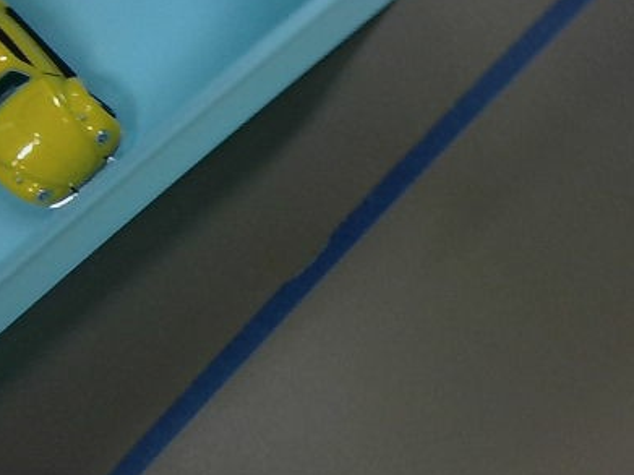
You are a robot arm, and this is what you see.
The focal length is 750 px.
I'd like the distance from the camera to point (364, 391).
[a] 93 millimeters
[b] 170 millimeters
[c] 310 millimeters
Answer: [c] 310 millimeters
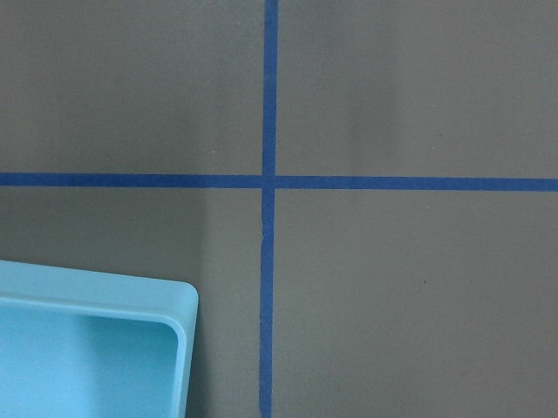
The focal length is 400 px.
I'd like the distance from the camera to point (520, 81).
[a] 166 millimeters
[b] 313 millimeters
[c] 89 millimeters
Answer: [b] 313 millimeters
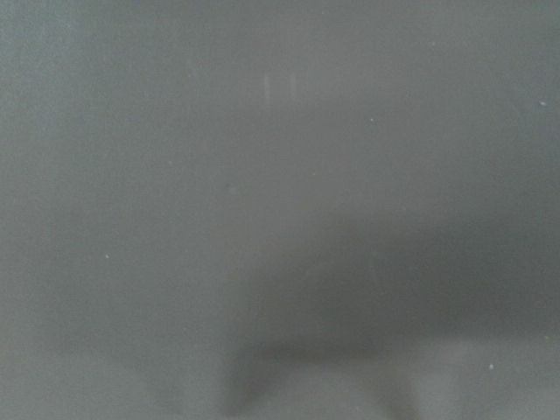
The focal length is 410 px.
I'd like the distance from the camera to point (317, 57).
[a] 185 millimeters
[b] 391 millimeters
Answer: [a] 185 millimeters
